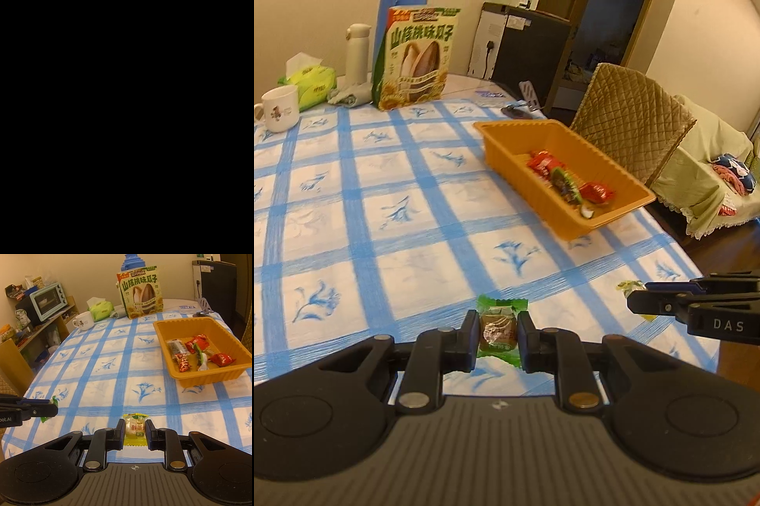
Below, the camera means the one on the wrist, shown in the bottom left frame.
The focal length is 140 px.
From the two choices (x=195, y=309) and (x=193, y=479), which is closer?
(x=193, y=479)

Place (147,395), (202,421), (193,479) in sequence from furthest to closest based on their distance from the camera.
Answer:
(147,395) → (202,421) → (193,479)

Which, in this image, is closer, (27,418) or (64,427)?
(27,418)

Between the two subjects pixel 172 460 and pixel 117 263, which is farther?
pixel 117 263

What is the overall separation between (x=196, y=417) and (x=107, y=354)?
13.73 inches

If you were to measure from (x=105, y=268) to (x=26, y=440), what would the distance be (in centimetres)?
144.5

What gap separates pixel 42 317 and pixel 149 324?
1018mm

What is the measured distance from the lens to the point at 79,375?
44.5 centimetres

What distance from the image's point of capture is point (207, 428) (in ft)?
0.762

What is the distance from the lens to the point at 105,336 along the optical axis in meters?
0.599

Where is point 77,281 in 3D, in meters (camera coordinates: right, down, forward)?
(-0.514, -1.019, 1.190)

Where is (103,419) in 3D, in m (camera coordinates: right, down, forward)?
(-0.048, 0.086, 0.305)

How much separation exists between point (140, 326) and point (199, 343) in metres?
0.293

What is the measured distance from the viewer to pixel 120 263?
1023mm

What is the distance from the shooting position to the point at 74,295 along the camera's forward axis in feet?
4.304

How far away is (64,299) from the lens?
4.211 ft

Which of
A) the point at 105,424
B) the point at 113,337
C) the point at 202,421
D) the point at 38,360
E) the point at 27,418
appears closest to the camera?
the point at 27,418

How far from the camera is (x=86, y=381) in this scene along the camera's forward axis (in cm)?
41.1

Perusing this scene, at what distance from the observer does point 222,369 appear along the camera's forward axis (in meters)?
0.239

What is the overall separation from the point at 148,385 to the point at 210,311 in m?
0.482

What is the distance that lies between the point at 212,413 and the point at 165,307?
681 millimetres

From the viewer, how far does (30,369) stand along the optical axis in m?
0.888

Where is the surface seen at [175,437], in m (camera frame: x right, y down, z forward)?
(0.029, 0.034, 0.078)
